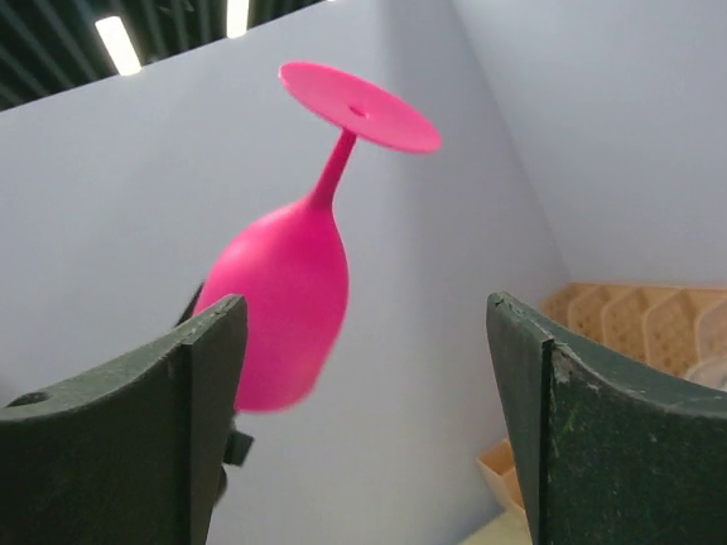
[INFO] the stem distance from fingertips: 93 millimeters
